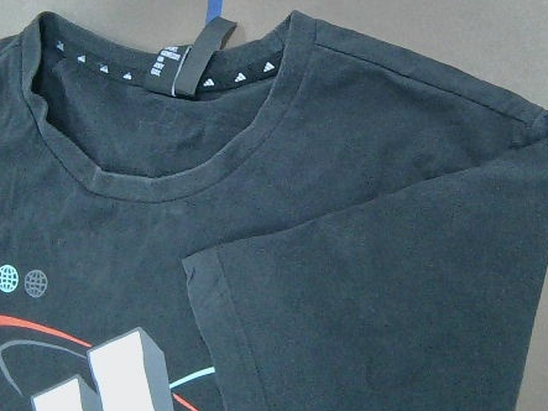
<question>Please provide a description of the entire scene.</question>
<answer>A black short-sleeved T-shirt lies on a flat greyish-brown surface, with one sleeve folded across its front. White triangular logos are printed along the inside of the neckline, where a dark label and loop are also attached. The chest bears a partly visible design with small globe symbols, white block-like shapes and coloured curved lines.</answer>
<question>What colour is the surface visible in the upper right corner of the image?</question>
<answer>The surface is greyish-brown.</answer>
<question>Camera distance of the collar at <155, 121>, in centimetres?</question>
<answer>approx. 36.0 centimetres</answer>
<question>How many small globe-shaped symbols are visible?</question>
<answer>Two small globe-shaped symbols are visible.</answer>
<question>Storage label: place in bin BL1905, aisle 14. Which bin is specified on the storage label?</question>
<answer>Bin BL1905.</answer>
